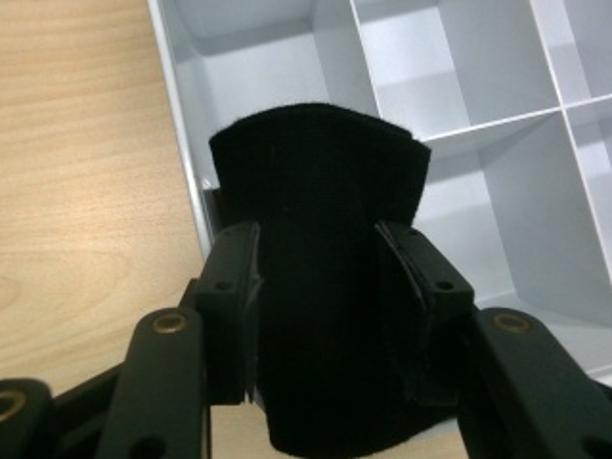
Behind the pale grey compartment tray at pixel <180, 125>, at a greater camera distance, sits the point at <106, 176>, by 2.9 in.
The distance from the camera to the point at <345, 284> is 3.8 in.
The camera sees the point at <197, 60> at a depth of 7.2 in.
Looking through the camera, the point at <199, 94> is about 6.3 in away.
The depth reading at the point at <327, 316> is 3.8 in.
